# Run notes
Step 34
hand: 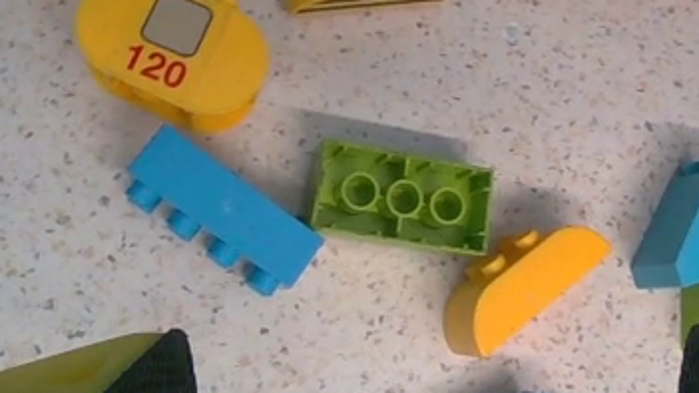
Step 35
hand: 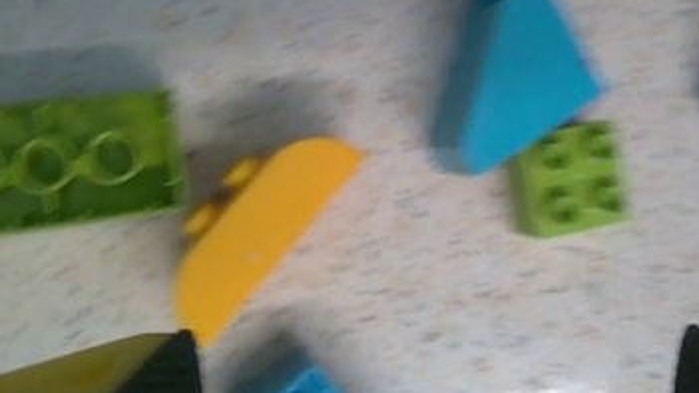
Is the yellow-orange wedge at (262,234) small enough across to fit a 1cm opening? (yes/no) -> no
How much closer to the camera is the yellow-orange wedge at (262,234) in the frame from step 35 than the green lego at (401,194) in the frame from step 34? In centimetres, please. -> 8.6cm
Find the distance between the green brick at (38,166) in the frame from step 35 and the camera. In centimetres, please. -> 18.9cm
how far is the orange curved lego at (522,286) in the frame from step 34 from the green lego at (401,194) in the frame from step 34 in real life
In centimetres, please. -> 5.3cm
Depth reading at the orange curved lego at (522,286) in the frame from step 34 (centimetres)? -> 26.8cm
